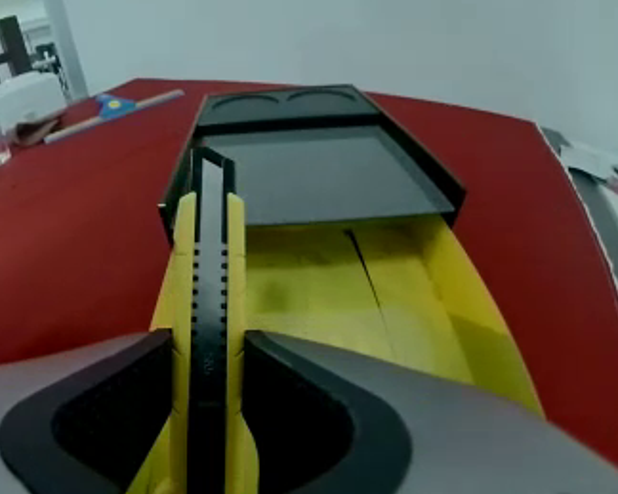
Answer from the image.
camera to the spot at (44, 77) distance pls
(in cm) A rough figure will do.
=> It's roughly 63 centimeters from the lens.
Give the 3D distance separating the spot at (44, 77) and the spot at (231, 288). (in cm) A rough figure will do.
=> 120 centimeters
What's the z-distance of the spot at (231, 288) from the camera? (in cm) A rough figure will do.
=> About 11 centimeters from the camera.
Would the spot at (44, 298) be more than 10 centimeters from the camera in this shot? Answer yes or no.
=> yes
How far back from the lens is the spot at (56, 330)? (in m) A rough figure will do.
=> Roughly 0.16 meters.
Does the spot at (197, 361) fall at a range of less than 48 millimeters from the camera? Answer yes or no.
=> no
